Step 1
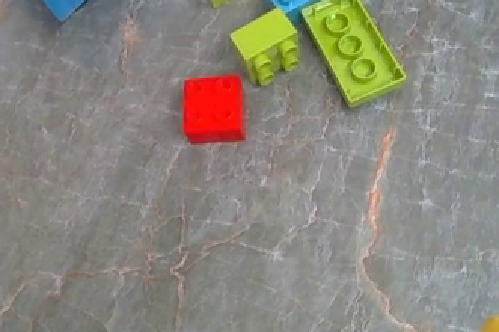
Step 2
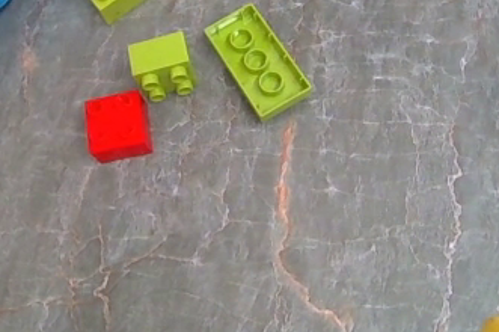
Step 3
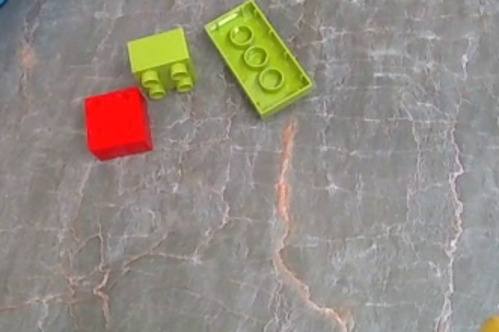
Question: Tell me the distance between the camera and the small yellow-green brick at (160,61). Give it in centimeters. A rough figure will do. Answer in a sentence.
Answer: The picture puts the small yellow-green brick at (160,61) at a depth of 31 cm.

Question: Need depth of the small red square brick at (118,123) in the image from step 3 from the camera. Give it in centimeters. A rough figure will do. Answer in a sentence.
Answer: Seen from the camera, the small red square brick at (118,123) in the image from step 3 lies at a depth of 32 cm.

